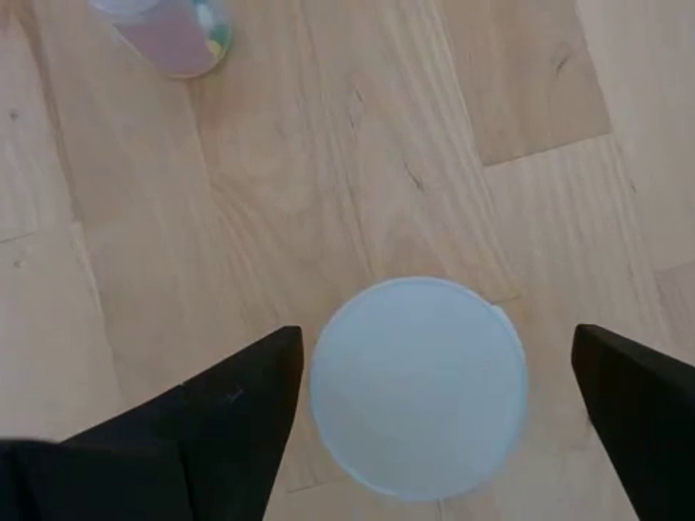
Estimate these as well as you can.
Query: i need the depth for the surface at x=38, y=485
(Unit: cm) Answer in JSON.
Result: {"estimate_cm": 4.0}
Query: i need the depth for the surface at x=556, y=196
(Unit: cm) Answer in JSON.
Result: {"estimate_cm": 15.5}
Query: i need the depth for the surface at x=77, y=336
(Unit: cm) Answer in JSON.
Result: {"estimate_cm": 16.8}
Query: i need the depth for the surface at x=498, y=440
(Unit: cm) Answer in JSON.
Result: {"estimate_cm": 8.9}
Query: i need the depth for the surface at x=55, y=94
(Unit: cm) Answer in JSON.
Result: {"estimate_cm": 17.5}
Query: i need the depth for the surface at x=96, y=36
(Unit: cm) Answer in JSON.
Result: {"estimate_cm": 17.5}
